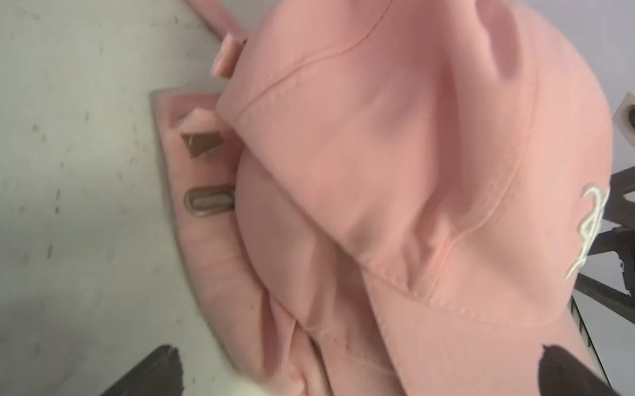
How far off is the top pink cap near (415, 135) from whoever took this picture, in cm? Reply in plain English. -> The z-distance from the camera to the top pink cap near (415, 135) is 11.5 centimetres.
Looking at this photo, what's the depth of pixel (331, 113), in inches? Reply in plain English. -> Along the camera's viewing axis, pixel (331, 113) is 4.7 inches out.
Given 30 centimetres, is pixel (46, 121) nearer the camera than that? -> Yes
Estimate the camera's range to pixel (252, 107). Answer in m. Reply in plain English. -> The camera is separated from pixel (252, 107) by 0.121 metres.
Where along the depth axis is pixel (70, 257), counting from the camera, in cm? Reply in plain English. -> Pixel (70, 257) is at a depth of 12.6 centimetres.
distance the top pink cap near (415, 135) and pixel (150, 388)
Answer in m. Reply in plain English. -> The straight-line distance between the top pink cap near (415, 135) and pixel (150, 388) is 0.094 metres.
